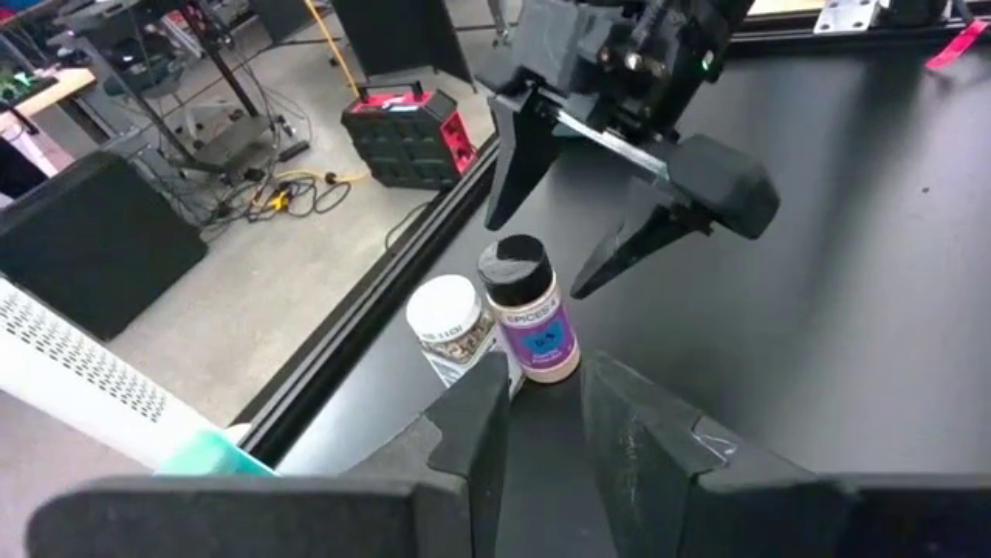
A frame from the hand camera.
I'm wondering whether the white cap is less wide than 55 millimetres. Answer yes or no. yes
